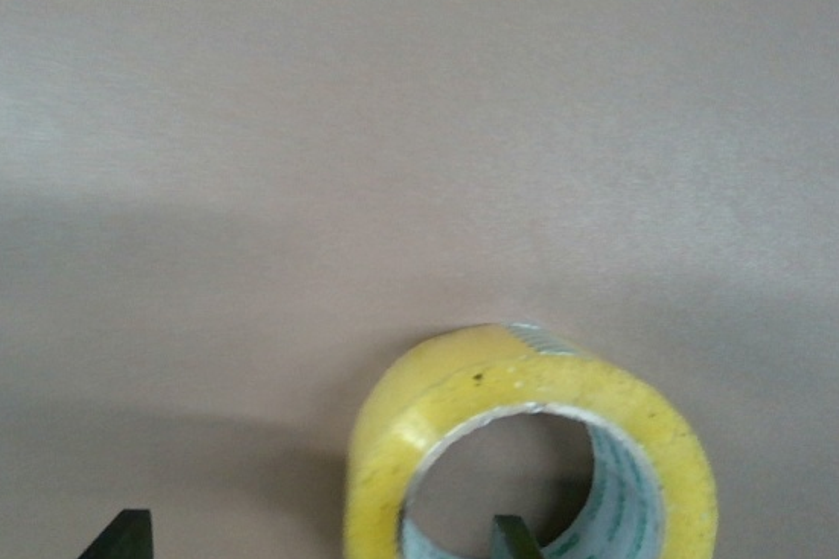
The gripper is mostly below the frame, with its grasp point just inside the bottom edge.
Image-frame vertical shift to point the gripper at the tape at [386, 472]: up
